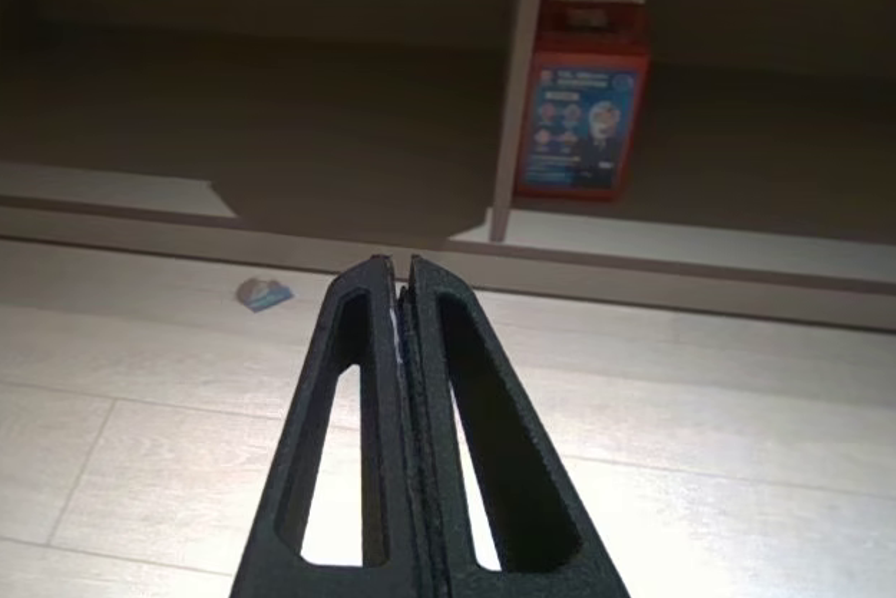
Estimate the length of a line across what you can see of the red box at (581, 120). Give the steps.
Actual size ≈ 23.1 cm
Endpoints: (570, 196), (599, 2)
Apparent size = √((599 - 570)² + (196 - 2)²) = 196 px
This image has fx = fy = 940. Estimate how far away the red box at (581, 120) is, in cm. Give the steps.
Depth = focal length · actual size / apparent size = 940 · 23.1 / 196 = 110.8 cm
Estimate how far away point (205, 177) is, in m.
1.220
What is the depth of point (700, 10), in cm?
135.9
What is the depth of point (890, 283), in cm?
105.1
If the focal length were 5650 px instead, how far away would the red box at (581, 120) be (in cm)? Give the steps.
Depth = focal length · actual size / apparent size = 5650 · 23.1 / 196 = 665.9 cm
